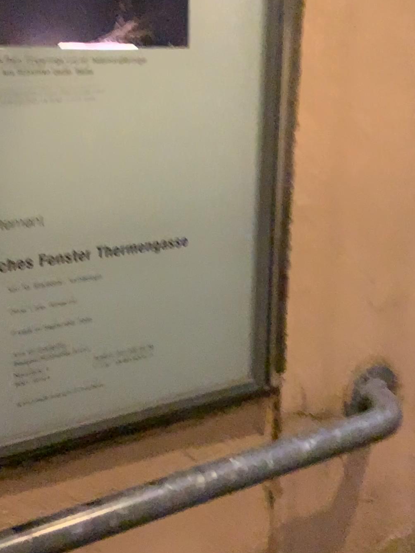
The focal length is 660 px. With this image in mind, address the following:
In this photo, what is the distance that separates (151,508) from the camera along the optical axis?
0.76 m

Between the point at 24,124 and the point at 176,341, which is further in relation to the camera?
the point at 176,341

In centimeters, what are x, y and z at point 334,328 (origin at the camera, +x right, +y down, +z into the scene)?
(18, 7, 93)

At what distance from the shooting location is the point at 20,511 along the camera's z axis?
2.54 feet

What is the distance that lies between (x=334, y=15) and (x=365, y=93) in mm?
109

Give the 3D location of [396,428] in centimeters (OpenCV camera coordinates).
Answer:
(29, 23, 103)

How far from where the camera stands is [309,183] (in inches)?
32.9

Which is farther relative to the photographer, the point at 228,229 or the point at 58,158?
the point at 228,229

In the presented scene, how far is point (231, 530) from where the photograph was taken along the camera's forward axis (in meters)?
0.97

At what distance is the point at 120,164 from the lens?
706 mm

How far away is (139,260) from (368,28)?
15.8 inches

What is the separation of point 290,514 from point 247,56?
26.3 inches

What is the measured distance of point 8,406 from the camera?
0.73 metres

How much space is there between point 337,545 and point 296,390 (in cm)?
32

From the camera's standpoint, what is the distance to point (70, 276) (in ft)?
2.36

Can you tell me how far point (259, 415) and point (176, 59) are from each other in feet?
1.62

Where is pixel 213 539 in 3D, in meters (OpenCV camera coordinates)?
(0.01, 0.37, 0.96)

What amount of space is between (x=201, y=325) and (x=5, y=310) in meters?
0.24

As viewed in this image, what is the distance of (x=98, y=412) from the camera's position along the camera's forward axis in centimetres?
79

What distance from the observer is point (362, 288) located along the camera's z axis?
0.94 metres
